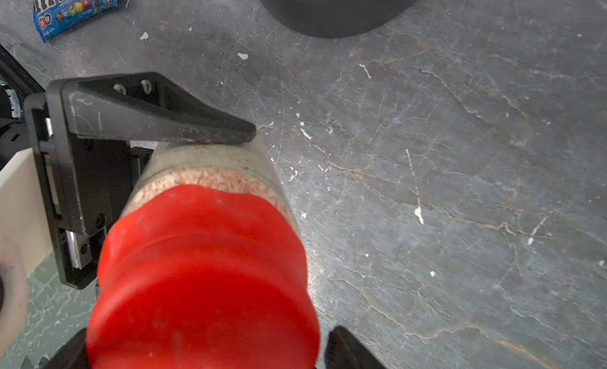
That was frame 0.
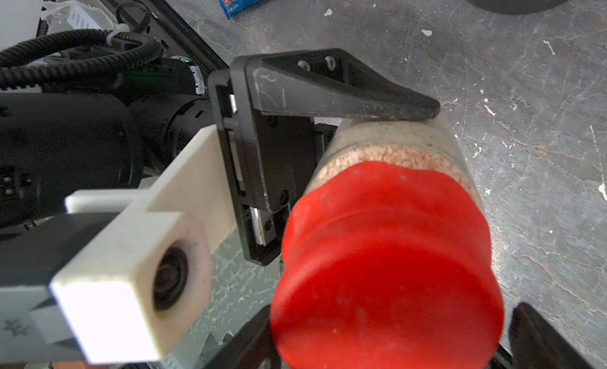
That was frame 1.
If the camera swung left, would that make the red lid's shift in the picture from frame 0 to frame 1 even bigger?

yes

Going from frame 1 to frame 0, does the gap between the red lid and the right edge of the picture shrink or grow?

grow

